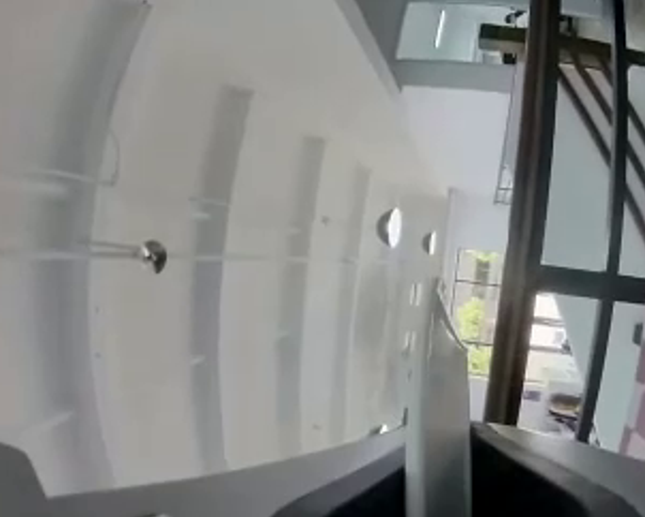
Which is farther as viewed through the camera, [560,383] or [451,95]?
[560,383]

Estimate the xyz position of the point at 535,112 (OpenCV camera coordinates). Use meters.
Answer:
(0.419, -0.322, 0.541)

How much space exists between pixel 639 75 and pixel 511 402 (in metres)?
2.477

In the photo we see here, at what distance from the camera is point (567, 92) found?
162.0 cm

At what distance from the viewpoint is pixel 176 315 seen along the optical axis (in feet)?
10.214

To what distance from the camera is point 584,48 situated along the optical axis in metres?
1.468

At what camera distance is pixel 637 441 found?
0.326 meters

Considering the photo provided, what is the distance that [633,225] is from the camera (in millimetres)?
1315

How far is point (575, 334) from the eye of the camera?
142.3cm

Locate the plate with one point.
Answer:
[434, 394]

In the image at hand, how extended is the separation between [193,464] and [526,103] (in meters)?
4.014

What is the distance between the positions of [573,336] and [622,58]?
1.559 metres

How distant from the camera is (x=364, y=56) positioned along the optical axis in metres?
2.394

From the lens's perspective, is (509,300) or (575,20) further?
(575,20)

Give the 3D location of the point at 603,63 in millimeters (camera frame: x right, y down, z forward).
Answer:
(1774, -1433, 1439)

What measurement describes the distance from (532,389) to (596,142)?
454.2 cm

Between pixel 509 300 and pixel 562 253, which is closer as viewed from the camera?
pixel 509 300

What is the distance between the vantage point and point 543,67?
1.744 feet
